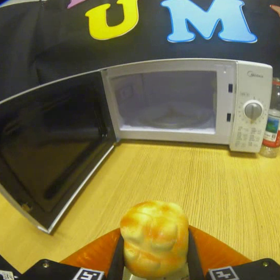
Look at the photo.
Can you tell how far the round dial at column 253, row 109 is from the camera? Round it. 29 centimeters
Can you tell how far the light wooden worktop at column 214, row 192 is from the camera? Round it. 28 centimeters
Can you tell how far the spot at pixel column 66, row 214 is from the camera? Round it. 28 centimeters
Can you tell how far the golden bread roll at column 155, row 239 is from the camera? Round it. 9 centimeters
Can you tell how far the spot at pixel column 67, row 73 is from the camera? Round it. 82 centimeters
Can you tell how far the spot at pixel column 192, row 51 is from the camera? Round it. 56 centimeters
Compare the depth of the spot at pixel column 228, row 221 and the spot at pixel column 177, row 234. Which is farther? the spot at pixel column 228, row 221
What distance separates the spot at pixel column 273, row 192 from the camera? Round it. 23 centimeters
